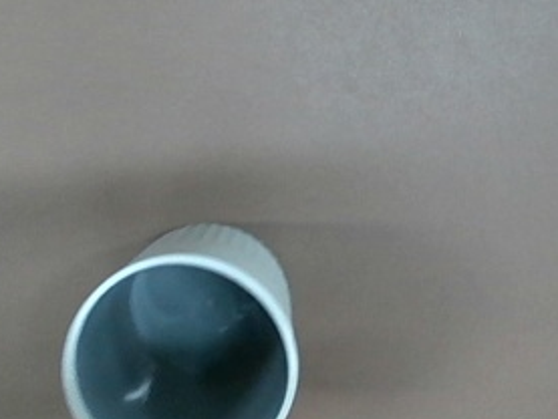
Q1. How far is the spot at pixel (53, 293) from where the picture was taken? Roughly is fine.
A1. ~0.37 meters.

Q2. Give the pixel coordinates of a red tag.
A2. No red tag visible.

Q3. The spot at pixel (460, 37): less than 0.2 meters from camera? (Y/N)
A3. N.

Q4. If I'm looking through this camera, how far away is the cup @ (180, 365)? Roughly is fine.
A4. ~0.37 meters.

